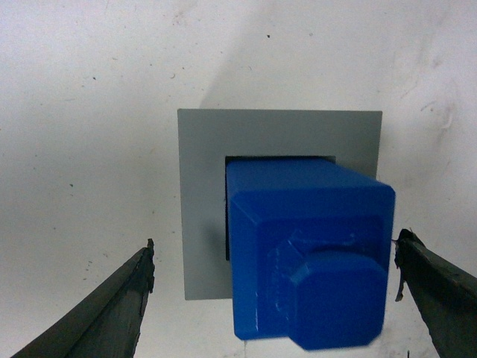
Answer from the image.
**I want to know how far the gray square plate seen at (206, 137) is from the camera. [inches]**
5.0 inches

